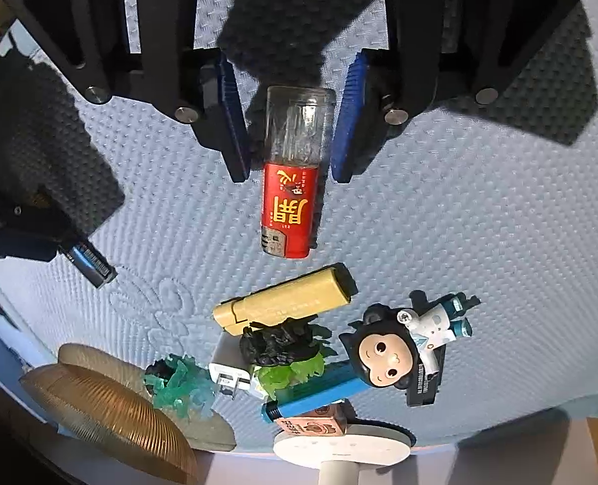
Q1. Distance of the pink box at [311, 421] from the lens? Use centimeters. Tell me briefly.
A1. About 22.1 centimeters.

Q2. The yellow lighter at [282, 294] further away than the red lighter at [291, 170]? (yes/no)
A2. Yes

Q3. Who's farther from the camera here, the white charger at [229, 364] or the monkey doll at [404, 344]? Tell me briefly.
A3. The white charger, by depth.

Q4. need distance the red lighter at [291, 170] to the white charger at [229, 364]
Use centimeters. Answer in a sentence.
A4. I get 12.5 centimeters.

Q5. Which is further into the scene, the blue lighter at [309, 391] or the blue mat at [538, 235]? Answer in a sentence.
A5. The blue lighter sits farther back.

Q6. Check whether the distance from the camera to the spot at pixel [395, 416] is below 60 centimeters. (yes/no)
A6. Yes

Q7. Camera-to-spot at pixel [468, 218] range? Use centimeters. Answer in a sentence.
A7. The spot at pixel [468, 218] sits about 13.1 centimeters away.

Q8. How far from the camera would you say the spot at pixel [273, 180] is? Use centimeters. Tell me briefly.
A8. Approximately 12.2 centimeters.

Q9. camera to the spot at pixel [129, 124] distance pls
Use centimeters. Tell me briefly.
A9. Maybe 12.4 centimeters.

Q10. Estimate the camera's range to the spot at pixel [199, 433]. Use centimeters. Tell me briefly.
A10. Approximately 32.8 centimeters.

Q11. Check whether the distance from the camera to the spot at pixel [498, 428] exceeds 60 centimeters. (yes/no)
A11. No

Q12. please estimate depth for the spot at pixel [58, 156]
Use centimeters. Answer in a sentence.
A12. It's roughly 13.7 centimeters from the lens.

